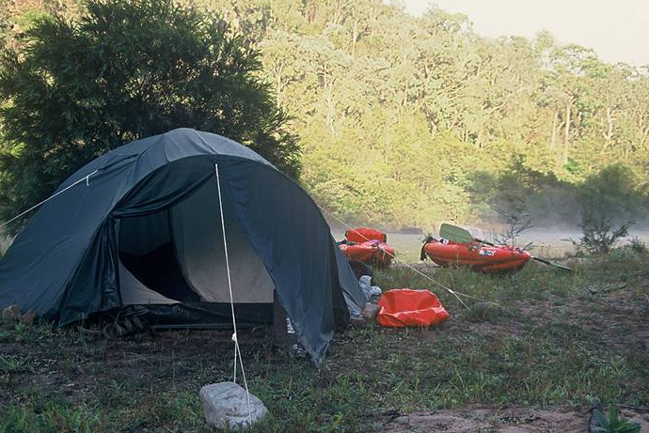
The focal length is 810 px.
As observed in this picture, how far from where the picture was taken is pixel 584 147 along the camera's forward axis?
112 feet

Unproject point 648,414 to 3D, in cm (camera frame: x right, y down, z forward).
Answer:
(193, 118, 484)

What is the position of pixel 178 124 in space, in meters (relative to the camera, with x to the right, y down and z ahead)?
(-2.22, -1.40, 12.29)

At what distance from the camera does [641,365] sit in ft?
20.8

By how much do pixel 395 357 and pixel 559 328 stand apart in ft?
6.91

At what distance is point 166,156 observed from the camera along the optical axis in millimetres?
7231

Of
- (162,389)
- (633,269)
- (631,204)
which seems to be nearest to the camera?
(162,389)

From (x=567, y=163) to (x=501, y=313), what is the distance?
86.0ft

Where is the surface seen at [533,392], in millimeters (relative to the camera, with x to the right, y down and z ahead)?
(1406, 1182, 5447)

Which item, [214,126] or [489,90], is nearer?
[214,126]

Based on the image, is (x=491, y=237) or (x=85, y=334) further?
(x=491, y=237)

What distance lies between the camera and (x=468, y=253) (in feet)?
37.5

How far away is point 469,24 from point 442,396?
34.1 meters

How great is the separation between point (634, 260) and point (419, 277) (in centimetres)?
422

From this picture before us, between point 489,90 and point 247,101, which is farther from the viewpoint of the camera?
point 489,90

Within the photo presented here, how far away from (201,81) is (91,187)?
4.88 metres

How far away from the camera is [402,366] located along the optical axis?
633cm

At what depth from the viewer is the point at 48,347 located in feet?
21.5

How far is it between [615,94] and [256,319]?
105ft

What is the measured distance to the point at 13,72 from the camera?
12.4 m

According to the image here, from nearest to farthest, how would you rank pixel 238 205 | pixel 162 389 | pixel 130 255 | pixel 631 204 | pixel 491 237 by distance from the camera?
pixel 162 389 → pixel 238 205 → pixel 130 255 → pixel 491 237 → pixel 631 204

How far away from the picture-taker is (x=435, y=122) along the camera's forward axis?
3314 centimetres

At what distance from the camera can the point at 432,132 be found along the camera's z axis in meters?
32.7
